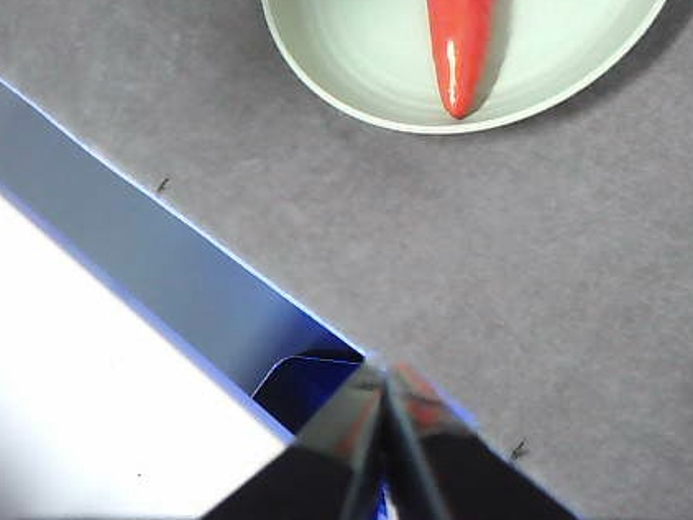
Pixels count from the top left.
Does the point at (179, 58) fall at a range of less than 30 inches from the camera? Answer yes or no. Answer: yes
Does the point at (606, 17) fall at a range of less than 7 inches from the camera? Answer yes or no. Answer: no
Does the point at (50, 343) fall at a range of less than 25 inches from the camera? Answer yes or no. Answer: yes
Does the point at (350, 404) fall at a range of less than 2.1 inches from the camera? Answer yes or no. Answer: no
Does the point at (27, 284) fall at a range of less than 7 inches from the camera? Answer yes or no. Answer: no
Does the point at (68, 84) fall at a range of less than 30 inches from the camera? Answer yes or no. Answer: yes
